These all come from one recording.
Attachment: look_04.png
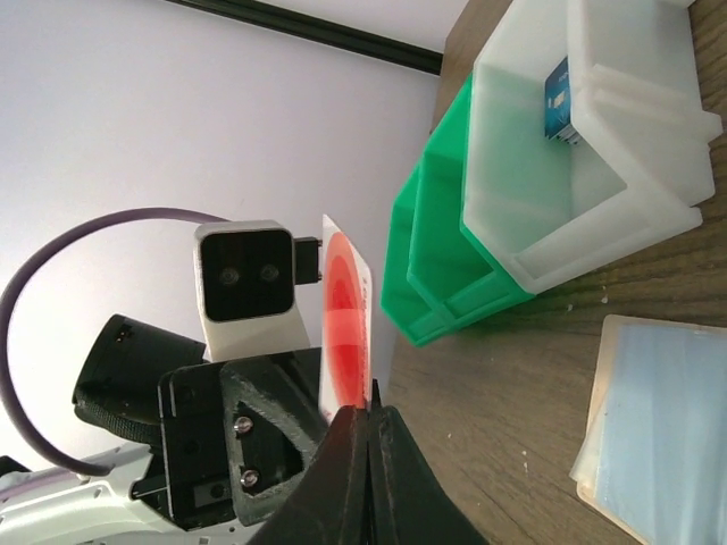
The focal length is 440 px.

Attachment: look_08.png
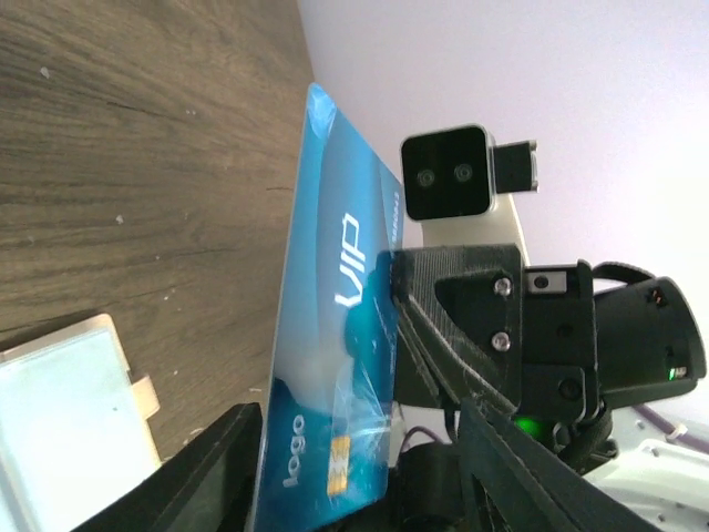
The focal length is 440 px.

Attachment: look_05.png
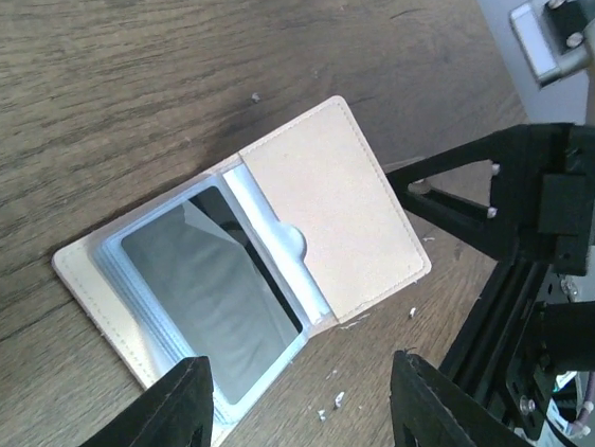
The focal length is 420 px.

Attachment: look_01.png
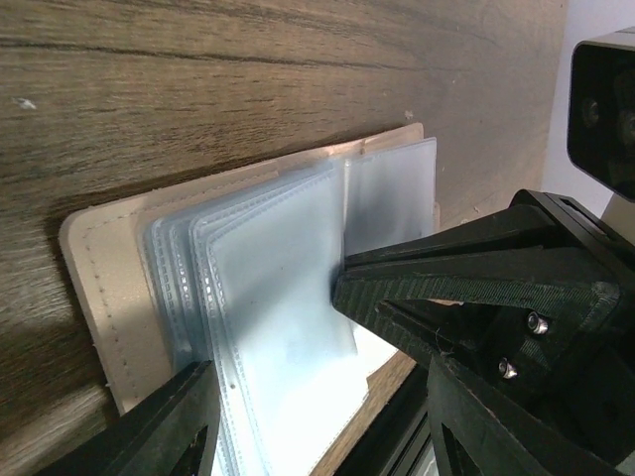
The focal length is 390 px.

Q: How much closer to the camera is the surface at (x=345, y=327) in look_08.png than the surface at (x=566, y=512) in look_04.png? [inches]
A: 6.5 inches.
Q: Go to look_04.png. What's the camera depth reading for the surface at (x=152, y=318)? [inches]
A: 28.8 inches.
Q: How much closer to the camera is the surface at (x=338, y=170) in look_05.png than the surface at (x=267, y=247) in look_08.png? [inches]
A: 9.0 inches.
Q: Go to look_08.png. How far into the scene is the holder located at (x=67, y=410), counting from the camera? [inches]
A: 7.8 inches.
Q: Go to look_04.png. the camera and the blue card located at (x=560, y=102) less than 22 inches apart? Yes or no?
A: Yes.
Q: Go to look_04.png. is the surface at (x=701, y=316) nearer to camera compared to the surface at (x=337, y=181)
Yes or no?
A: Yes.
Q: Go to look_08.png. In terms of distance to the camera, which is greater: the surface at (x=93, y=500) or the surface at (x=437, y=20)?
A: The surface at (x=437, y=20).
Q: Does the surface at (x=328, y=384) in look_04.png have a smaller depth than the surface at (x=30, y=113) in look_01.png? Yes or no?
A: No.
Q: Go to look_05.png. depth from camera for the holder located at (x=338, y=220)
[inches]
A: 8.1 inches.
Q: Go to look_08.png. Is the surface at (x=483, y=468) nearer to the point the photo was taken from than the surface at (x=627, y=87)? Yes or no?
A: Yes.
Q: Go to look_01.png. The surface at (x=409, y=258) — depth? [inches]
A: 5.5 inches.
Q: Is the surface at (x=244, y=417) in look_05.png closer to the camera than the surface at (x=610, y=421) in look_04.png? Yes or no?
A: Yes.
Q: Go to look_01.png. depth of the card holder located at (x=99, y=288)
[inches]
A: 3.1 inches.
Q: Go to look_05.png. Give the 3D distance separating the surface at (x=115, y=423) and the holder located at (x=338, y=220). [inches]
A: 6.1 inches.
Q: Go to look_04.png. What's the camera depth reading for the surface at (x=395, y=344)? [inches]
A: 28.3 inches.
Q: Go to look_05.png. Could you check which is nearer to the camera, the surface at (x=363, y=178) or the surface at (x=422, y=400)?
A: The surface at (x=422, y=400).
